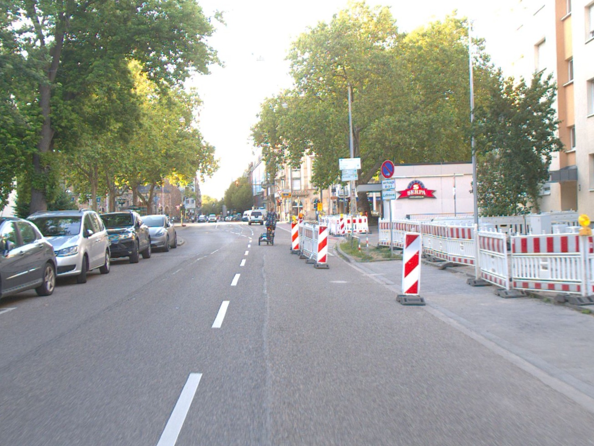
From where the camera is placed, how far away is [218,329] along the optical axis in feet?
31.6

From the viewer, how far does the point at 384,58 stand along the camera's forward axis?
57.4 m

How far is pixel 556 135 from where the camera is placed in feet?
89.1

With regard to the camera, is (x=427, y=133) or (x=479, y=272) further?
(x=427, y=133)

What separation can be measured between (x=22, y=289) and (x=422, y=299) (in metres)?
7.08

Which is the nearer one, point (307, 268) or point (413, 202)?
point (307, 268)

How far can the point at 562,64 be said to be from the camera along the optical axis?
3246cm

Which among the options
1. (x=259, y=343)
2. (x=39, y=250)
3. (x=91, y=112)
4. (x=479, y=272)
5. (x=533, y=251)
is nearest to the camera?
(x=259, y=343)

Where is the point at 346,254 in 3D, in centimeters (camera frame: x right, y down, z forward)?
(174, 107, 2600)

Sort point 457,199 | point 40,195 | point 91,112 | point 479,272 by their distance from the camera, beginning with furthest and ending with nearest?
point 457,199
point 91,112
point 40,195
point 479,272

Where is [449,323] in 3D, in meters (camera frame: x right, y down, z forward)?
(2.16, 1.36, 10.45)

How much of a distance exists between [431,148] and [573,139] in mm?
28676

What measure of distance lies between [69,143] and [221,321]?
23.4 m

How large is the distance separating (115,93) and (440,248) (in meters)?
17.5

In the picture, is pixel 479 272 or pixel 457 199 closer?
pixel 479 272

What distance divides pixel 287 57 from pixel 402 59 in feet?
36.4

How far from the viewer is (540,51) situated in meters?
35.3

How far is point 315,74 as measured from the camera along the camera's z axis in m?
57.8

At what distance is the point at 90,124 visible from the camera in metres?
32.7

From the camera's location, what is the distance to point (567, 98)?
3222cm

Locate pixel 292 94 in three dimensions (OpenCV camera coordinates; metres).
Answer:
(-0.43, -11.50, 68.65)

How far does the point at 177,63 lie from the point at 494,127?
13185mm

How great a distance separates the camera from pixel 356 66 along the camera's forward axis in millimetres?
55925
